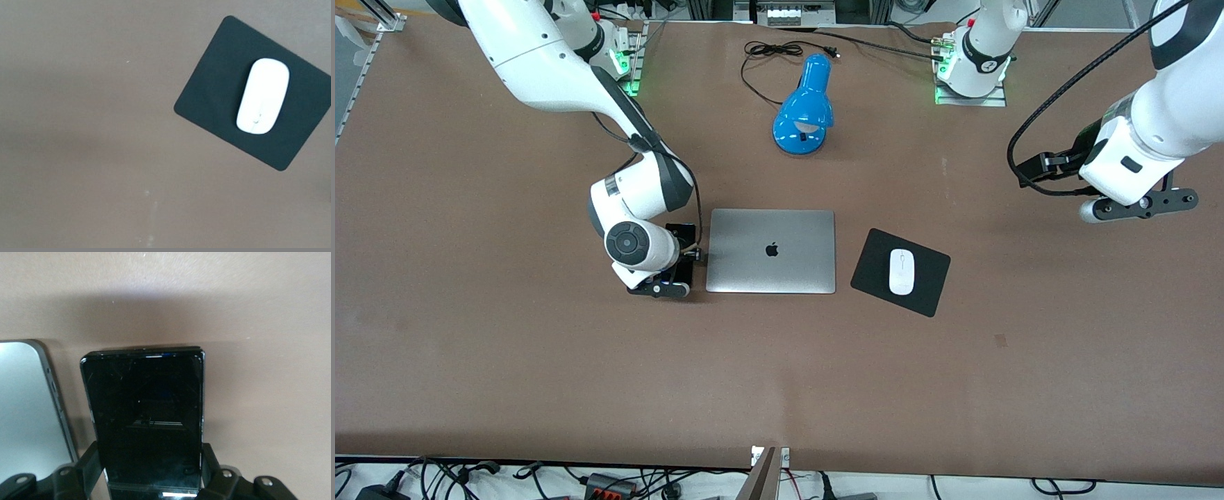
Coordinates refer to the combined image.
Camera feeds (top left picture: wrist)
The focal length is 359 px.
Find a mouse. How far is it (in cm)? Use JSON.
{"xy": [262, 96], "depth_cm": 52.9}
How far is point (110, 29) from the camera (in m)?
0.526
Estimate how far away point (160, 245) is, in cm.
63.1
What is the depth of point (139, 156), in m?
0.583
